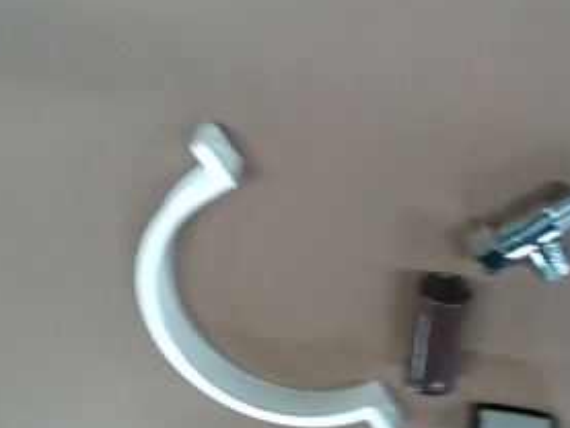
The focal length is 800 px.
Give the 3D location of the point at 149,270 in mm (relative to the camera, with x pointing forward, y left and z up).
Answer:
(431, 69, -29)

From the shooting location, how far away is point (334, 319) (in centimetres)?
44.7

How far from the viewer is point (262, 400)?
18.24 inches

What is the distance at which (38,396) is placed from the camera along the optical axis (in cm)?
51.5

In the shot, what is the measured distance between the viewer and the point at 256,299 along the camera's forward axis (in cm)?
45.1

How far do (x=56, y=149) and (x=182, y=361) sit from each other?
0.131 metres

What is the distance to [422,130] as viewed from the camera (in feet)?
1.265

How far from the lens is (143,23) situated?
1.282 feet

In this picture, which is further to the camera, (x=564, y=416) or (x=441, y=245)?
(x=564, y=416)

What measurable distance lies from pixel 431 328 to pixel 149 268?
15.0 centimetres

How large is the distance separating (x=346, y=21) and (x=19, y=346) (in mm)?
281

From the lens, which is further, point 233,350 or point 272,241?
point 233,350

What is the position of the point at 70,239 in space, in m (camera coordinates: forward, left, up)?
(0.456, 0.115, -0.014)

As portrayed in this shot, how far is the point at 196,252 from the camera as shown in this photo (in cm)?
44.4

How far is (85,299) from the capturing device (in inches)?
18.64

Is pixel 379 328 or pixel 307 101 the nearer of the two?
pixel 307 101

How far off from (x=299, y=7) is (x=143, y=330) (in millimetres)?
212
